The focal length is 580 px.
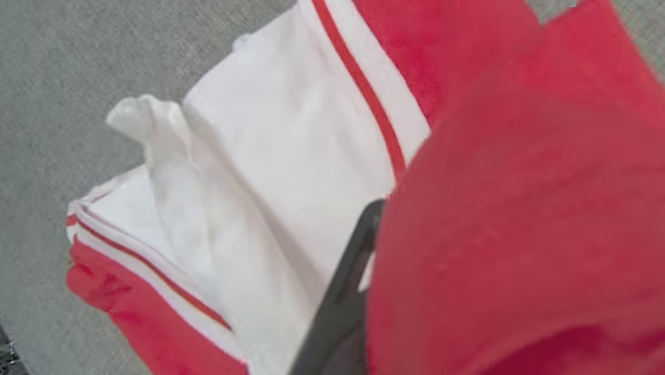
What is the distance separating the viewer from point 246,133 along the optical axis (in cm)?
17.8

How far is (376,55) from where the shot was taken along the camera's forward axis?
0.551 feet

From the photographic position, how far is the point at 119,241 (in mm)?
203

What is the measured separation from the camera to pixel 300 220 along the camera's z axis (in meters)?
0.170

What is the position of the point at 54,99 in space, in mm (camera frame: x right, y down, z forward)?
(-121, -39, 261)

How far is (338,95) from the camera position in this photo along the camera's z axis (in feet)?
0.561

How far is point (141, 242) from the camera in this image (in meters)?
0.198

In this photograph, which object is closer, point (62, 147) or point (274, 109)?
point (274, 109)

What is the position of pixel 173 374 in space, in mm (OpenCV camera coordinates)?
(-52, 62, 198)

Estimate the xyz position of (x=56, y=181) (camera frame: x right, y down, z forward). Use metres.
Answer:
(-0.118, -0.003, 0.257)

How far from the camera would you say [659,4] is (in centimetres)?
15.0

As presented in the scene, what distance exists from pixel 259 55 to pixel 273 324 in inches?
3.19

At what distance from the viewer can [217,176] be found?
175 millimetres

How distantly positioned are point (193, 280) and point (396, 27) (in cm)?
9.7

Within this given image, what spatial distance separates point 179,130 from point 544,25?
114 millimetres

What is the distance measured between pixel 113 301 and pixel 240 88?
0.090 metres

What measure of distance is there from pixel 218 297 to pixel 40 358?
135 mm

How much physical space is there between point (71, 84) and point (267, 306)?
0.503ft

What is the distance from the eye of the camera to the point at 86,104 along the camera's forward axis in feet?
0.818
